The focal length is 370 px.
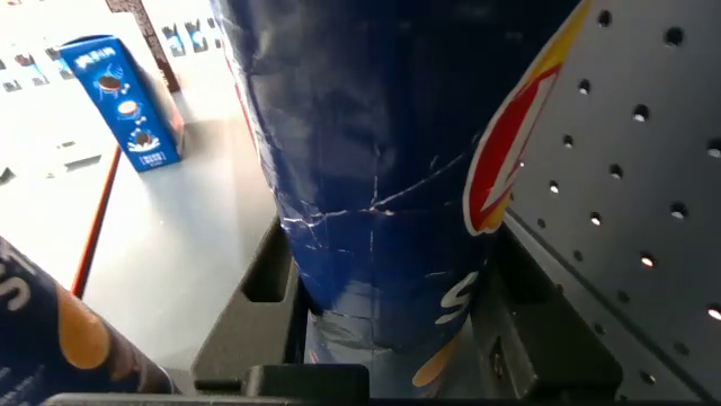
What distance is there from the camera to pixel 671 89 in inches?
4.67

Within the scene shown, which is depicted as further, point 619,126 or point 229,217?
point 229,217

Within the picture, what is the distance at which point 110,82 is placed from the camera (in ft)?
1.077

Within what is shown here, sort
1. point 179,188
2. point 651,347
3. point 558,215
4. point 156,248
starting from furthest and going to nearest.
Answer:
point 179,188 > point 156,248 > point 558,215 > point 651,347

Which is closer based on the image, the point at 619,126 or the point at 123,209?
the point at 619,126

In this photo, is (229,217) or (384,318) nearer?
(384,318)

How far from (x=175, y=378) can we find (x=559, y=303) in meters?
0.224

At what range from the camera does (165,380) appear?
20.6cm

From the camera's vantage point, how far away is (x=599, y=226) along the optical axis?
0.165 metres

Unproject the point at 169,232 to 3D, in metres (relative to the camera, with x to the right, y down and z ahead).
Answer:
(-0.169, 0.027, 0.326)

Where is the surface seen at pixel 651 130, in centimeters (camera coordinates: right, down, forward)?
(10.4, -2.6, 12.9)

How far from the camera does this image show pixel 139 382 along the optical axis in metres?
0.182

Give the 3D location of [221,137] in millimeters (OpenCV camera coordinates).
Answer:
(-165, -78, 440)

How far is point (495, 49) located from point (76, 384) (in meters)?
0.191

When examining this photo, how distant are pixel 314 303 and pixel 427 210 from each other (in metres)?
0.041

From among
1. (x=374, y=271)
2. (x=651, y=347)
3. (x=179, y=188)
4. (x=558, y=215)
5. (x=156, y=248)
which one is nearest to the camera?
(x=374, y=271)

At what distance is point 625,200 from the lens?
148 mm

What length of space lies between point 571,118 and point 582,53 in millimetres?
28

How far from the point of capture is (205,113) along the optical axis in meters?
0.496

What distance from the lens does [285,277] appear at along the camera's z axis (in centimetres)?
9.2

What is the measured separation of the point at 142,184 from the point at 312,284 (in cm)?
37.7

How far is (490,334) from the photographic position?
8.7 centimetres

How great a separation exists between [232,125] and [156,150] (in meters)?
0.101
